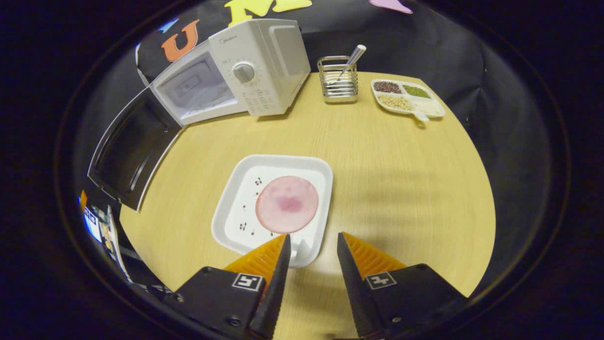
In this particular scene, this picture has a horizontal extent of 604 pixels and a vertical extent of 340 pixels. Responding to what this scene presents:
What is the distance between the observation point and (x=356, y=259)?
0.091m

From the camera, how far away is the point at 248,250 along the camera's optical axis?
0.153 meters

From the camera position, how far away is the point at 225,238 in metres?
0.169

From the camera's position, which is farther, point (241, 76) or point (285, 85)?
point (285, 85)

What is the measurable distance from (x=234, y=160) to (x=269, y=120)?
116mm

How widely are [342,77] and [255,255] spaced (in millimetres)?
379

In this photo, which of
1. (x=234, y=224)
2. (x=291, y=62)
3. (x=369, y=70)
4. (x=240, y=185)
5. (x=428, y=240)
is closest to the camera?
(x=428, y=240)

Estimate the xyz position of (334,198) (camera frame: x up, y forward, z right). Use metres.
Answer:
(-0.040, 0.184, 0.039)

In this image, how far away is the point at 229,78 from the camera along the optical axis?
8.56 inches

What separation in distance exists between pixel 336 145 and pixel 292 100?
16.0 cm

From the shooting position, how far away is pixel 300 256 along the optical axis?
150 millimetres

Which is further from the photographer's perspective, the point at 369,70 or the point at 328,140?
the point at 369,70

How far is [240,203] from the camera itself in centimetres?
20.2

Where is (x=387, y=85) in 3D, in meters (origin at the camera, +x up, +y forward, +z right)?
(0.233, 0.286, 0.202)

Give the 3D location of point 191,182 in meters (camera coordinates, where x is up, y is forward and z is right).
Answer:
(-0.026, 0.257, -0.221)

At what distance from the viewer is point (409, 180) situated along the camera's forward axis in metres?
0.174

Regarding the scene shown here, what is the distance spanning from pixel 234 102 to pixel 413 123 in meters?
0.379

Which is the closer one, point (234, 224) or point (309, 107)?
point (234, 224)

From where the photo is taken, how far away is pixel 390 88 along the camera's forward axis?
278mm

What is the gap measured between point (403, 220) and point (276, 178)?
175 mm

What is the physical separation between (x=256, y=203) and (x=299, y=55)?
0.389 metres

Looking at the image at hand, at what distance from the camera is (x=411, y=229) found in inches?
5.47

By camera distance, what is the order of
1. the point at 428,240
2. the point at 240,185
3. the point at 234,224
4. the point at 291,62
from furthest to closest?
the point at 291,62 > the point at 240,185 > the point at 234,224 > the point at 428,240
